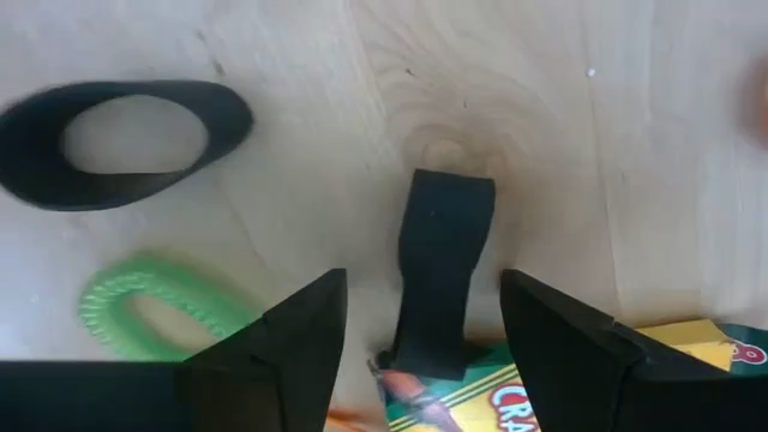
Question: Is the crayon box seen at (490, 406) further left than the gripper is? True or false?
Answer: False

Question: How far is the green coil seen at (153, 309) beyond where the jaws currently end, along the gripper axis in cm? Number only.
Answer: 0.6

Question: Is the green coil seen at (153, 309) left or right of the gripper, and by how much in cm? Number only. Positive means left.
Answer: 8.3

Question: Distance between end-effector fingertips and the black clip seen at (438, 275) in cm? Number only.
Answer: 2.2

